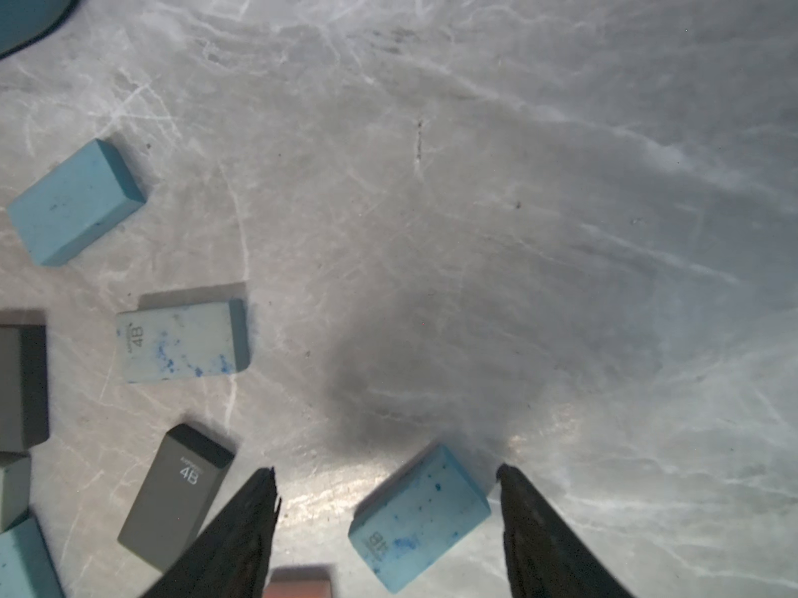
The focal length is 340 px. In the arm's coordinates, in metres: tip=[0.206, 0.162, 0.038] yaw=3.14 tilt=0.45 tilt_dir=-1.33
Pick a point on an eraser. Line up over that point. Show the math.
Eraser: at (419, 517)
Spot straight below the gripper: (399, 440)
Gap right in the image ≈ 0.008 m
Gap up in the image ≈ -0.017 m
Image right, in the arm's axes = (cos(yaw), sin(yaw)) = (cos(3.14), sin(3.14)) = (-1.000, 0.002)
Image up, in the arm's axes = (-sin(yaw), cos(yaw)) = (-0.002, -1.000)
Move = gap right × image right + gap up × image up = 0.008 × (-1.000, 0.002) + (-0.017) × (-0.002, -1.000) = (-0.008, 0.017) m
Target = tip + move = (0.206, 0.162) + (-0.008, 0.017) = (0.198, 0.179) m
Distance to move = √((-0.008)² + 0.017²) = 0.019 m
Lined up before the move (within 0.02 m)? 0.019 < 0.02, so yes
